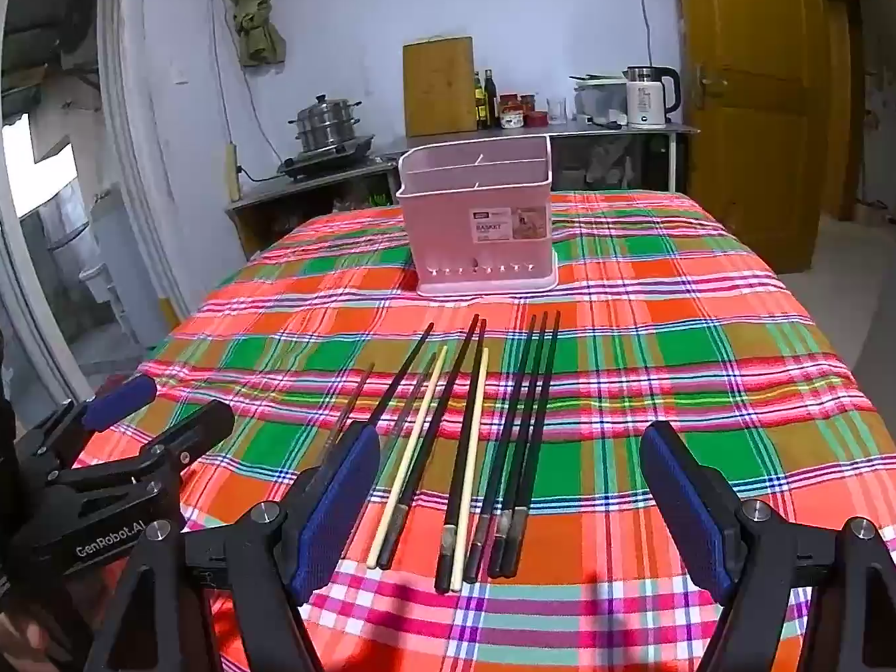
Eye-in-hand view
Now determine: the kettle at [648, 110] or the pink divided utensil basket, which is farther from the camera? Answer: kettle
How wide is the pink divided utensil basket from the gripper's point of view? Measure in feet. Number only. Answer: 0.5
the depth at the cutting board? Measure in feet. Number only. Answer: 5.0
